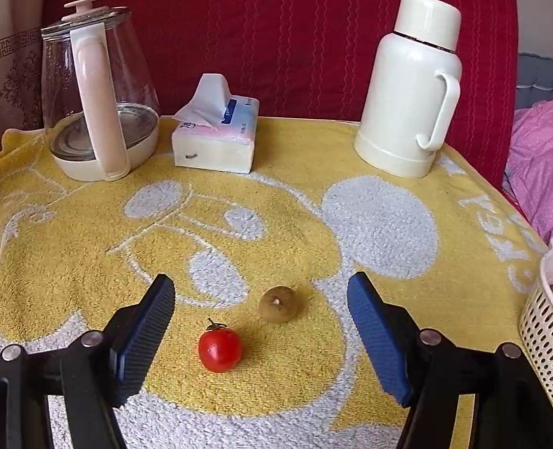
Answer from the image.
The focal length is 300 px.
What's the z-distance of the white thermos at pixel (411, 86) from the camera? 31.1 cm
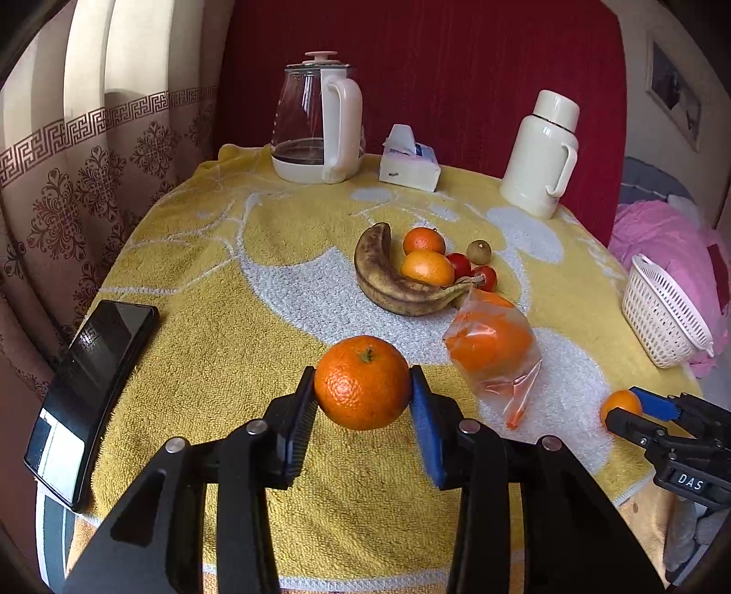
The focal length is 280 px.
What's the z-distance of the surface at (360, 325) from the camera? 20.2 cm
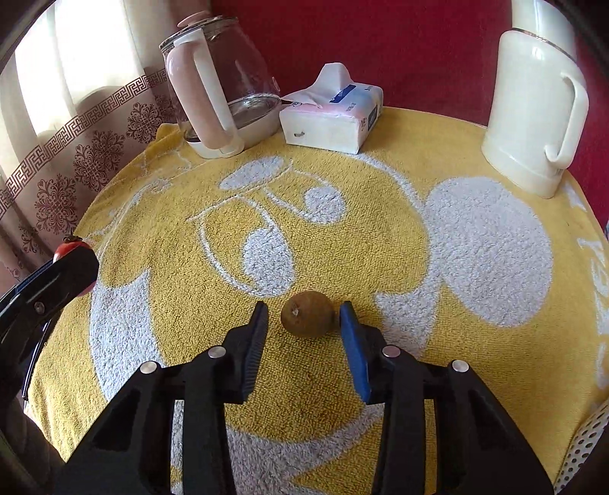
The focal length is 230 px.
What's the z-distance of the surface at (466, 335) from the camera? 10.5 cm
